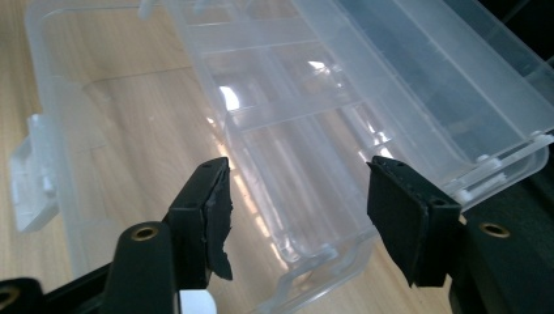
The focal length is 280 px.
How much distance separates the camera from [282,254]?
0.934ft

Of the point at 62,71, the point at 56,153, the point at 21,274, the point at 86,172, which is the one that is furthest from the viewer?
the point at 62,71

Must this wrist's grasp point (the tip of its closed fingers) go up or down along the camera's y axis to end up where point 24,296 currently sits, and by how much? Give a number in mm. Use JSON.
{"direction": "down", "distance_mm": 18}

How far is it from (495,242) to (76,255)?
0.667 feet

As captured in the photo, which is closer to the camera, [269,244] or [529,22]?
[269,244]

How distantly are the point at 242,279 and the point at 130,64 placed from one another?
298mm

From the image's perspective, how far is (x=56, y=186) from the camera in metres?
0.180

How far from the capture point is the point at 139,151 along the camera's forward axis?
30.8 cm

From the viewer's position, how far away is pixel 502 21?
5.021 ft

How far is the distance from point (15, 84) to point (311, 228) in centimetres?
36.4

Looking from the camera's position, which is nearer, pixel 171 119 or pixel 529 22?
pixel 171 119

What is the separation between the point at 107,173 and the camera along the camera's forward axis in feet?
0.943

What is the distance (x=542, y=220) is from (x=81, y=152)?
1785mm

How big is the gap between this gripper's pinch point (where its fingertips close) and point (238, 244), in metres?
0.194

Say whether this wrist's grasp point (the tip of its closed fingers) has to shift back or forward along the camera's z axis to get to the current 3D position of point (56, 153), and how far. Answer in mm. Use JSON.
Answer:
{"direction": "forward", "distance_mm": 82}

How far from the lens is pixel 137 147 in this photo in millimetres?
309

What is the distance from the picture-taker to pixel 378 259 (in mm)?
312

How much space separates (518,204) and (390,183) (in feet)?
5.465

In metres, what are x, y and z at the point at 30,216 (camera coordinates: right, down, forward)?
(-0.171, 0.041, 0.196)

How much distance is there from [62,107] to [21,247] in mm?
124

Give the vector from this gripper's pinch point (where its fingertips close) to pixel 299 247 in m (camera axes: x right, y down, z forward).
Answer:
(0.015, 0.083, 0.177)

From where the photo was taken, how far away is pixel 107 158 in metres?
0.295

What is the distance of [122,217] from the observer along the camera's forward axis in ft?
0.884

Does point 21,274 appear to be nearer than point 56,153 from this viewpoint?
No

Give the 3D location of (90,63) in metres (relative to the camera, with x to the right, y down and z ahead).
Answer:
(-0.230, -0.118, 0.350)

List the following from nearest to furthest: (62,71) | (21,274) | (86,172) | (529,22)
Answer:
(21,274), (86,172), (62,71), (529,22)

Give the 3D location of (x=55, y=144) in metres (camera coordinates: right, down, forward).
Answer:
(-0.154, -0.009, 0.196)
